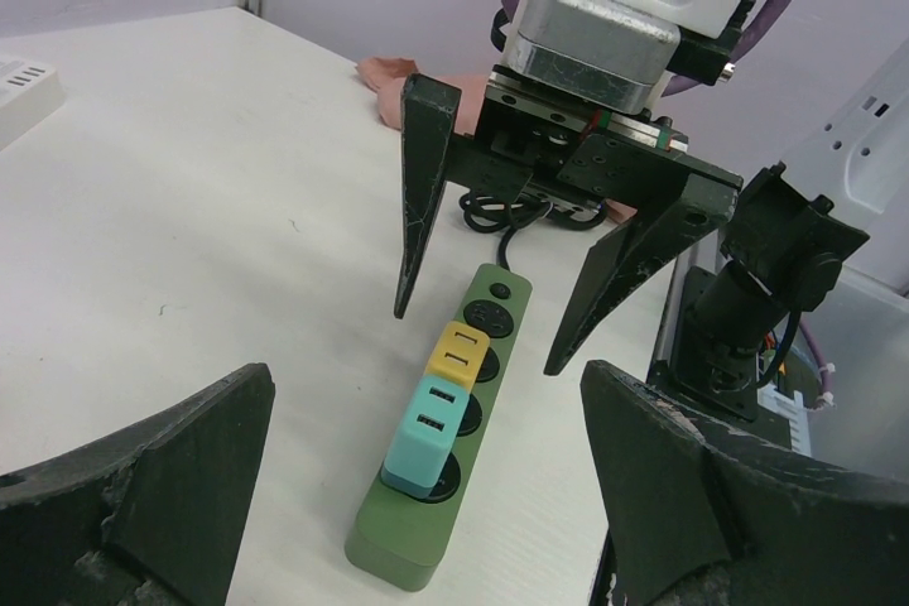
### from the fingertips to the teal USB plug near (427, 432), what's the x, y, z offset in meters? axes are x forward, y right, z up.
[0.092, -0.001, -0.038]

